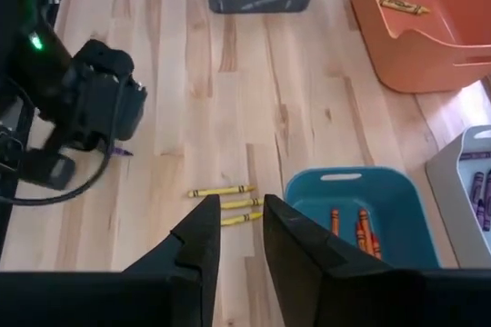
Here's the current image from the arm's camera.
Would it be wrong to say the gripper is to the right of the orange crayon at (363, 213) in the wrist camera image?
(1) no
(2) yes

2

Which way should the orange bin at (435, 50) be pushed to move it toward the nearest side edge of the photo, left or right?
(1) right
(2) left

1

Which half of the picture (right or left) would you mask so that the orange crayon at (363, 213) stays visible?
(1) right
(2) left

2

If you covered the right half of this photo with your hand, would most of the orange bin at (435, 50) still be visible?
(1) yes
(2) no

2

